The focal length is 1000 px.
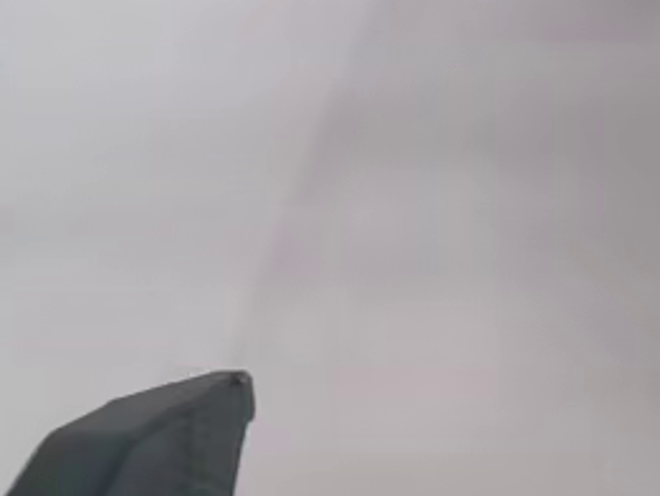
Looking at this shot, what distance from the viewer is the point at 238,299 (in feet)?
0.701

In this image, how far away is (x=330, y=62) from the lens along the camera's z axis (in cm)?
24.8

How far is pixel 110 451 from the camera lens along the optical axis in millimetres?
76

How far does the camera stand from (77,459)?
76mm

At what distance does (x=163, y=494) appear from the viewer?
0.080 m

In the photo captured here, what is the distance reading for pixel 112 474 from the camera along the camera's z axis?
0.073m
